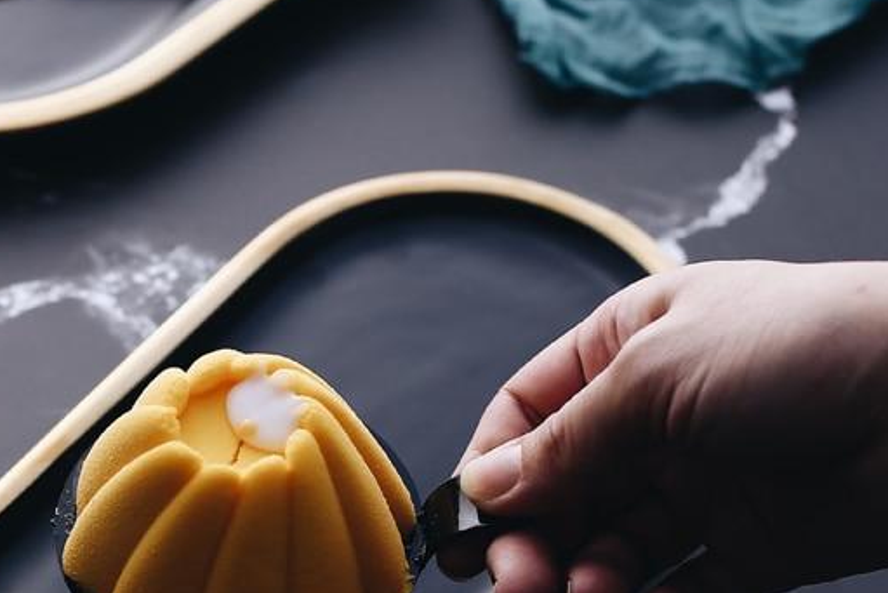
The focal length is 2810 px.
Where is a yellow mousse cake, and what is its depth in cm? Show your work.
Position in the image: (242, 522)
Opposite edges: (75, 494), (405, 553)
Apparent size = √((405 − 75)² + (553 − 494)²) = 335 px
True size ≈ 6.7 cm
Depth = focal length × true size / apparent size = 2810 × 6.7 / 335 = 56.2 cm
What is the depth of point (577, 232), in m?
0.640
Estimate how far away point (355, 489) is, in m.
0.561
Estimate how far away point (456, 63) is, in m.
0.699
